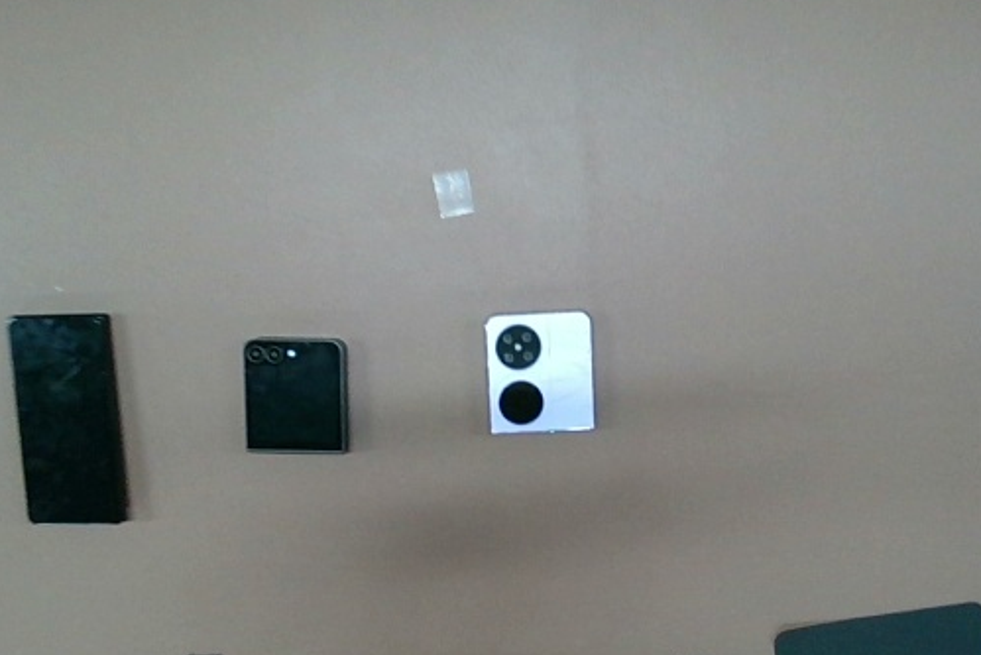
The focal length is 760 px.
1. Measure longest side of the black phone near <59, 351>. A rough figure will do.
15 cm
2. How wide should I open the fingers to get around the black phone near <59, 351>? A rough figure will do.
8 cm
